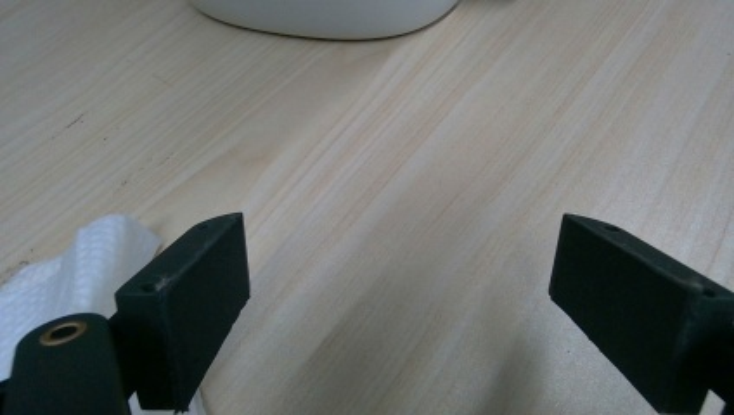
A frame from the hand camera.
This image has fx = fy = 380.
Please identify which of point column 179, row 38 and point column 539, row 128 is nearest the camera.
point column 539, row 128
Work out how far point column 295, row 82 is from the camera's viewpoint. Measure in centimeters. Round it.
19 cm
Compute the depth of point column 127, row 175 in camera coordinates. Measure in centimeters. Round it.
17 cm
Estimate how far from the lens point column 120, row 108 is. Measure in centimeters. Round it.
19 cm
